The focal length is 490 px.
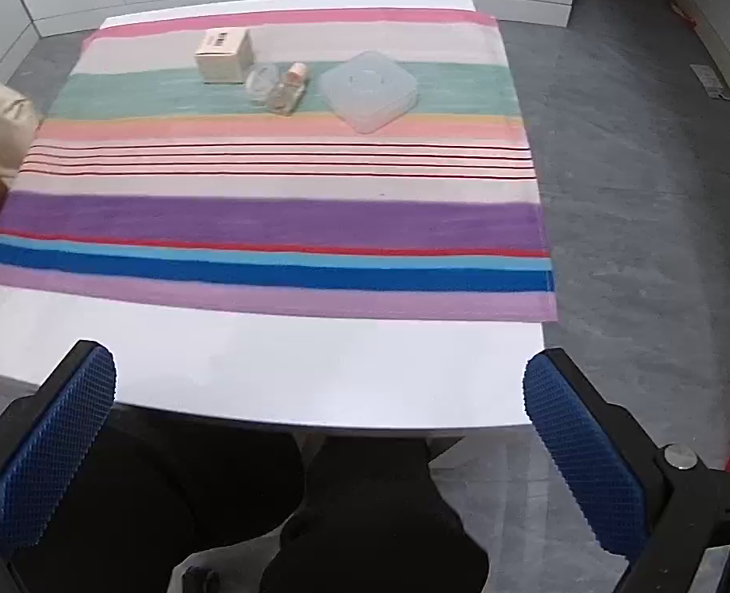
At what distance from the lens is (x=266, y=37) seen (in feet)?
1.767

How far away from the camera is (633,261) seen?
0.913 meters

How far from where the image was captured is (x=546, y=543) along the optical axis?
0.712m

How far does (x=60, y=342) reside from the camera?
1.233 feet

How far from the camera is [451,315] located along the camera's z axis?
386 mm

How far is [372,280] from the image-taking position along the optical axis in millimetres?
401

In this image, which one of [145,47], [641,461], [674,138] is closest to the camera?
[641,461]

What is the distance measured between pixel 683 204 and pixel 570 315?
1.432 feet

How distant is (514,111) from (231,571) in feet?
2.552

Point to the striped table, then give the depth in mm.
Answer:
(250, 366), 372 mm

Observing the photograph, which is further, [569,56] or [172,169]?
[569,56]

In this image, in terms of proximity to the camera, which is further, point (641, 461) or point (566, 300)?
point (566, 300)

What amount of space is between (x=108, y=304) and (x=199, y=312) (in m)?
0.088

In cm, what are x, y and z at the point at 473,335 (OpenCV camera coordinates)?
(8.5, 3.2, 38.0)

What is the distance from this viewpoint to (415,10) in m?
0.556

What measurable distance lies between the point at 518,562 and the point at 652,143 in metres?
0.982

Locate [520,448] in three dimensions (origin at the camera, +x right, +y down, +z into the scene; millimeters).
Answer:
(265, 265, 783)

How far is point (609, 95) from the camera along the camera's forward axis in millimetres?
1110
